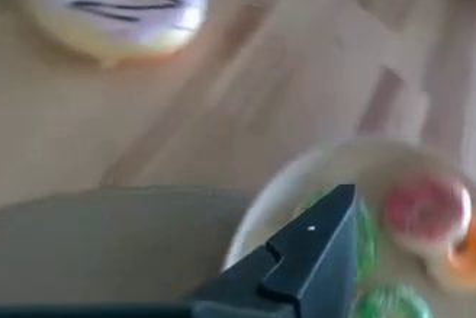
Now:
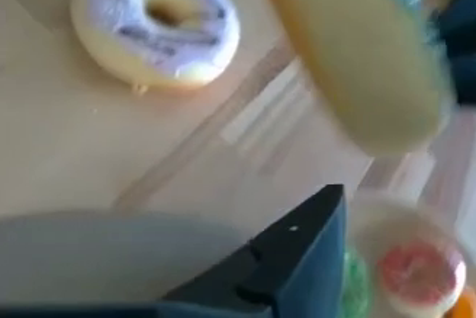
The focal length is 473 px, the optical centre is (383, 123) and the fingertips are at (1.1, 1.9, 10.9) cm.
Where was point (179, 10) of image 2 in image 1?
out of view
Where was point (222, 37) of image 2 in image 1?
out of view
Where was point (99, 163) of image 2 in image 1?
[82, 141]
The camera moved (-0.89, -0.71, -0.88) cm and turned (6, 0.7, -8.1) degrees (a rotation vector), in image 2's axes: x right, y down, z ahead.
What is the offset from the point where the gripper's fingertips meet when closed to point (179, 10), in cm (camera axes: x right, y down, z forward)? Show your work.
Match in image 1: out of view, so can't triangulate
Depth ≈ 26.0 cm
Right of the camera = (x − centre x) × depth / focal length = (179 − 383) × 26.0 / 473 = -11.2 cm
Down from the camera = (y − centre y) × depth / focal length = (10 − 123) × 26.0 / 473 = -6.2 cm
Offset = (right, down, depth) − fingertips = (-11.2, -6.2, 26.0) − (1.1, 1.9, 10.9) = (-12.3, -8.1, 15.1) cm
Would the fingertips close on that exact spot? no
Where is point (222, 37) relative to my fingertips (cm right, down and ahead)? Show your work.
Match in image 1: out of view, so can't triangulate
Depth ≈ 26.3 cm
Right of the camera = (x − centre x) × depth / focal length = (222 − 383) × 26.3 / 473 = -9.0 cm
Down from the camera = (y − centre y) × depth / focal length = (37 − 123) × 26.3 / 473 = -4.8 cm
Offset = (right, down, depth) − fingertips = (-9.0, -4.8, 26.3) − (1.1, 1.9, 10.9) = (-10.1, -6.7, 15.4) cm
Would the fingertips close on that exact spot? no
